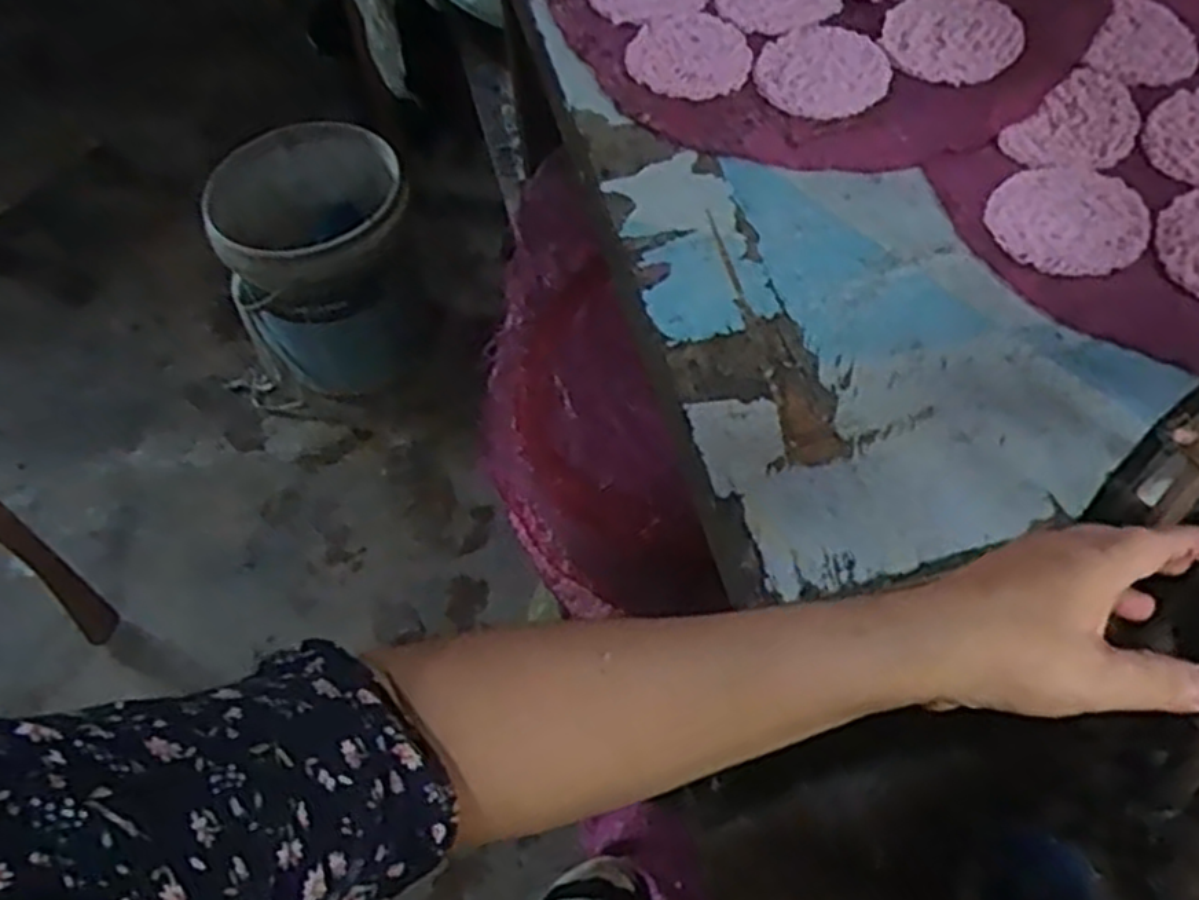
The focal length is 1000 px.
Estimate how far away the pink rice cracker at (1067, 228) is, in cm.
53.4
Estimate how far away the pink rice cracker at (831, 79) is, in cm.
62.1
